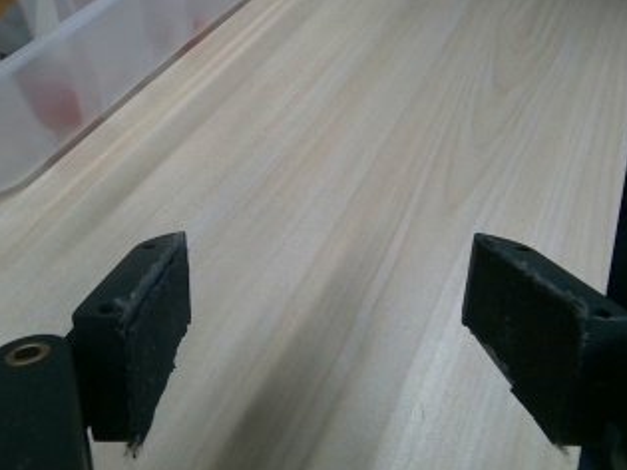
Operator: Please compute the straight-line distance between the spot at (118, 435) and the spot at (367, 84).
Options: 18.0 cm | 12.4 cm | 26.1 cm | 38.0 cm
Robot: 18.0 cm
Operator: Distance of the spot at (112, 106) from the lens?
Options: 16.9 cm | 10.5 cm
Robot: 16.9 cm
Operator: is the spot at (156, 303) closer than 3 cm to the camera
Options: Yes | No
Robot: No
